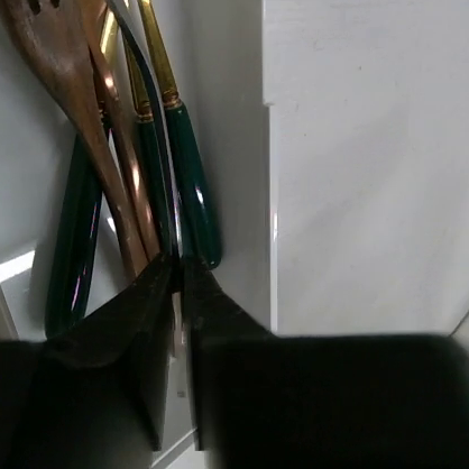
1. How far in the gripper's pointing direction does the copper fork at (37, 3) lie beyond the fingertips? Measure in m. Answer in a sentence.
Projected onto the approach axis, the distance from the fingertips to the copper fork at (37, 3) comes to 0.033 m.
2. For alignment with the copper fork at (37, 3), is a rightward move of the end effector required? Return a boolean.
false
